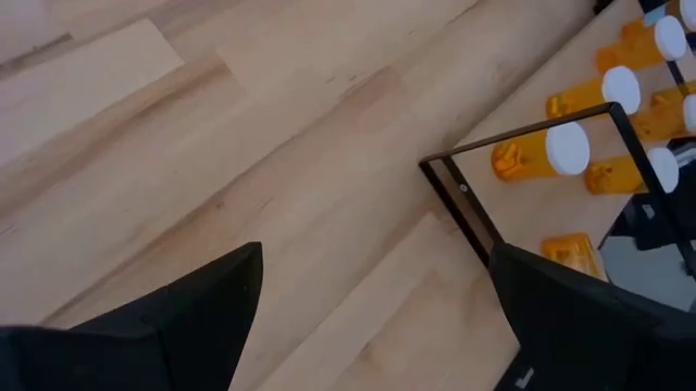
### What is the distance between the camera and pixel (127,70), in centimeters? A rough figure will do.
26

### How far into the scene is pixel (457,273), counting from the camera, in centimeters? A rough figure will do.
37

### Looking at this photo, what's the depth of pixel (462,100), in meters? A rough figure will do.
0.39

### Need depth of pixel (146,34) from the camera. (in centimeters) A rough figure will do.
26

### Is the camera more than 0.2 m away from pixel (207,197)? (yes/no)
Yes.

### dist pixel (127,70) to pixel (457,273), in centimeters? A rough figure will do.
34

